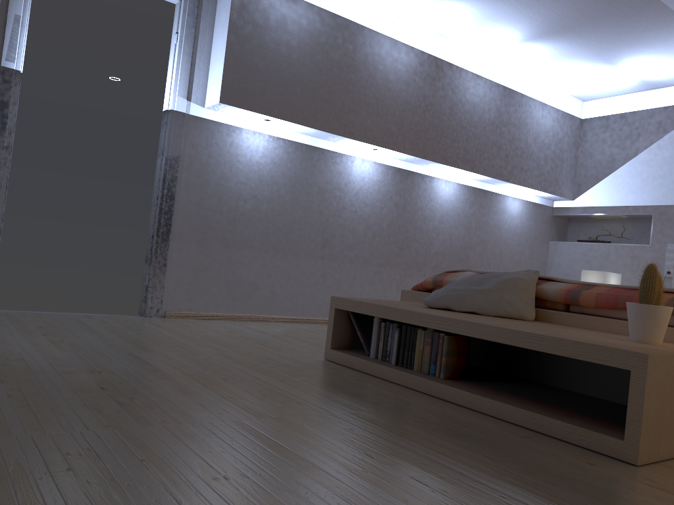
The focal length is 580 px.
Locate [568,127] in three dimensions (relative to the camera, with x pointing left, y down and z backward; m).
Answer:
(-2.29, -1.23, -5.77)

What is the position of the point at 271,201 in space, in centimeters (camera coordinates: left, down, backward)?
(46, -36, -411)

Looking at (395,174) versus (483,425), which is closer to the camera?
(483,425)

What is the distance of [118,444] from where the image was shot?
4.26ft

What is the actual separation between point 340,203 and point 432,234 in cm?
101

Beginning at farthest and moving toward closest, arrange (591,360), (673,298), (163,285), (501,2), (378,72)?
(378,72), (501,2), (163,285), (673,298), (591,360)

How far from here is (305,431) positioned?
1.56 m

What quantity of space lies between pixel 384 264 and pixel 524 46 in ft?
6.85

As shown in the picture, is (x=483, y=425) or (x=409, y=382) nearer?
(x=483, y=425)

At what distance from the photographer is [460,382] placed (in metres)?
2.25

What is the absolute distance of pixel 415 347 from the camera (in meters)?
2.42

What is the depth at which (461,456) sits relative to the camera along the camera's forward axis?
150 cm

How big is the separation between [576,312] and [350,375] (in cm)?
106

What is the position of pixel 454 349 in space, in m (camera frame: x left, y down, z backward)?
(-0.46, 0.38, -2.30)

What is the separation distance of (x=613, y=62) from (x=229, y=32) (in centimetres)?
319

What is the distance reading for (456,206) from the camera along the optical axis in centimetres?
521

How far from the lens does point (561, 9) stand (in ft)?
13.2

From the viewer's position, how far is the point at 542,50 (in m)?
4.75

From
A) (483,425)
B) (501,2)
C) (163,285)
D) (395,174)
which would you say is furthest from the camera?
(395,174)

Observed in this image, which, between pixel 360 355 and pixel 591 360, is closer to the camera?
pixel 591 360

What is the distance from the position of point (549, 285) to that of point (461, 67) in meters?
2.72

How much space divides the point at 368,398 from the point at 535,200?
14.4ft

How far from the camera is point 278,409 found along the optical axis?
5.75 feet
